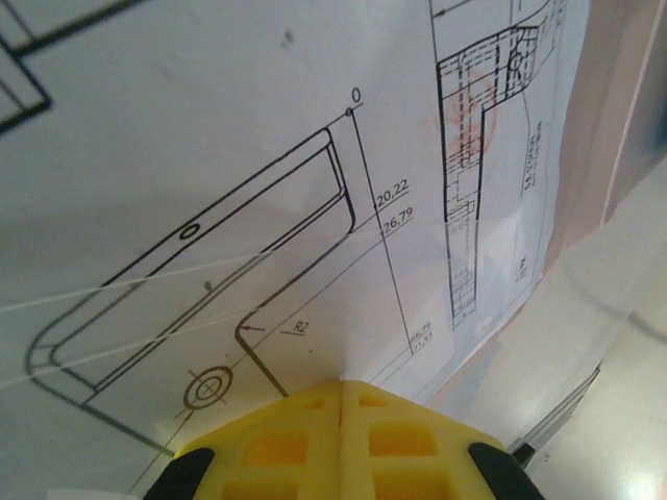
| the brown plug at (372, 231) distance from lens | not found |
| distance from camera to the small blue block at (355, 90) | not in this picture |
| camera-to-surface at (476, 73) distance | 7.2 cm |
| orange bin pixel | orange bin not visible |
